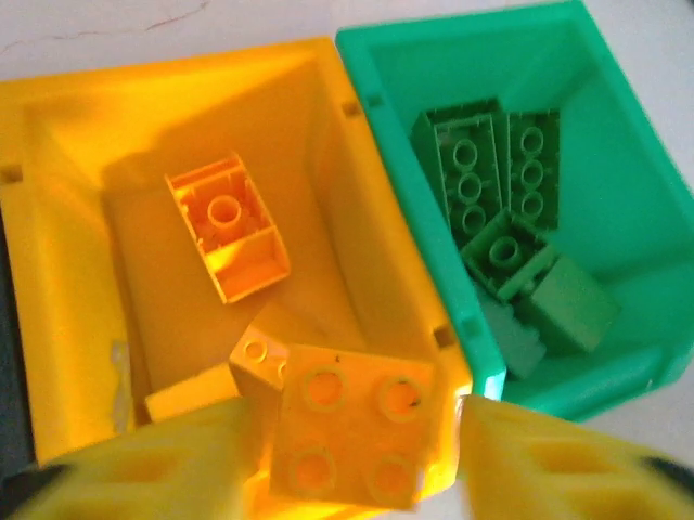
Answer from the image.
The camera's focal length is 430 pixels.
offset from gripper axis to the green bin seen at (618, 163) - 118 mm right / 29 mm up
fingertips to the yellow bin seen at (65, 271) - 102 mm
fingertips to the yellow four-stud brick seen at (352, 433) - 12 mm
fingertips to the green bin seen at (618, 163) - 170 mm
